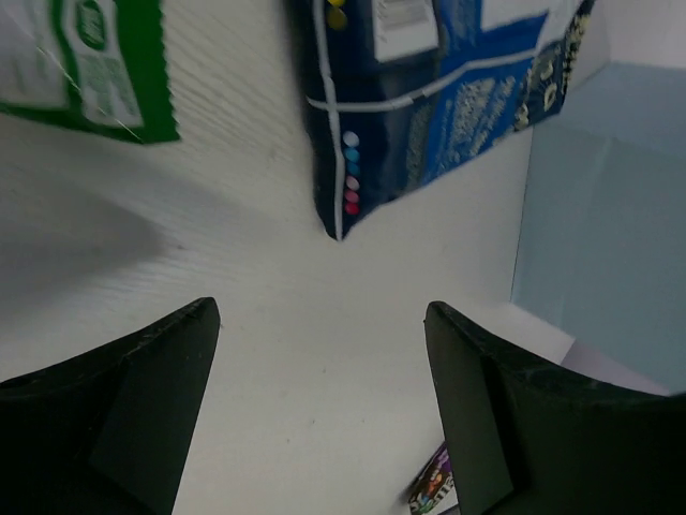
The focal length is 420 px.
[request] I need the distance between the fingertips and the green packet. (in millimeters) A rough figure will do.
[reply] about 97 millimetres
